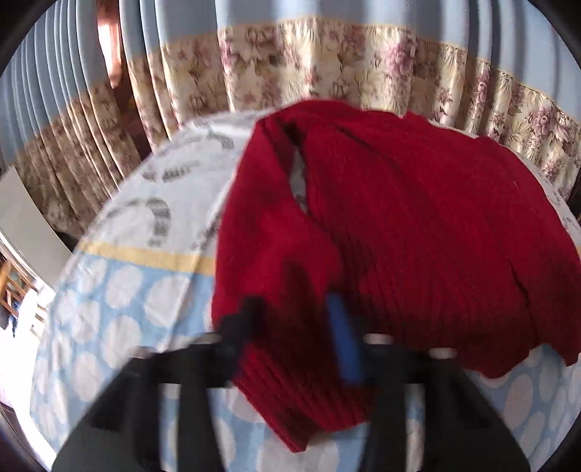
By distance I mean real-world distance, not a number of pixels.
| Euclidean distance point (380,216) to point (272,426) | 17.3 cm |
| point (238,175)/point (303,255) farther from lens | point (238,175) |
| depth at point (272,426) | 9.0 cm |
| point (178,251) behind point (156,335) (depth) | 5.5 cm |
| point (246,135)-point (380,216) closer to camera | point (380,216) |
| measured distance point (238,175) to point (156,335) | 16.5 cm |
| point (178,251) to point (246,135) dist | 26.0 cm |
